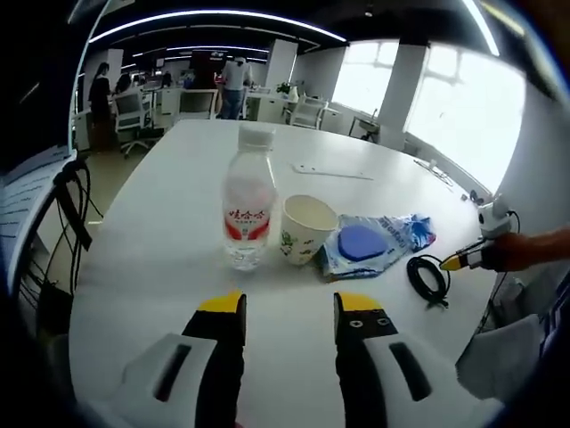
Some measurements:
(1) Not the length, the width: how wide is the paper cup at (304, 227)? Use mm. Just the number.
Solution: 85
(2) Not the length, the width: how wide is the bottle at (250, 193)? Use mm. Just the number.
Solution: 48
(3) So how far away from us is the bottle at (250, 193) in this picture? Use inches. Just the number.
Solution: 6.2
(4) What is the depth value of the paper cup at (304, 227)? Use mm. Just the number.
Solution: 209
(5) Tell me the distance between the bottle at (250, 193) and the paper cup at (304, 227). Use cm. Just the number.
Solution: 7.8
